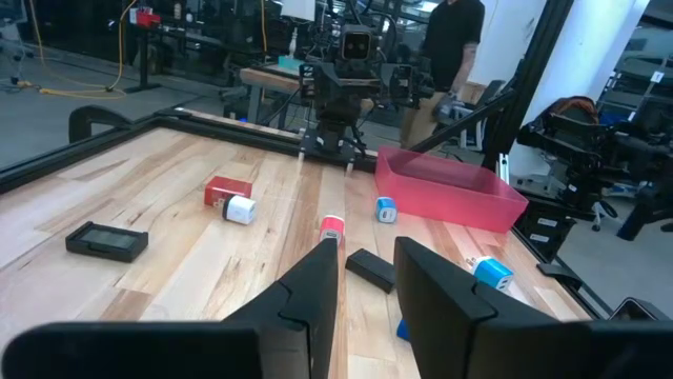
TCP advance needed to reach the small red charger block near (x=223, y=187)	35 centimeters
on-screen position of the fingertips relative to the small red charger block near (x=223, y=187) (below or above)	below
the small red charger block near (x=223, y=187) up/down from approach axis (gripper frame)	down 10 centimeters
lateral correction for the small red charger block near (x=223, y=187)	left
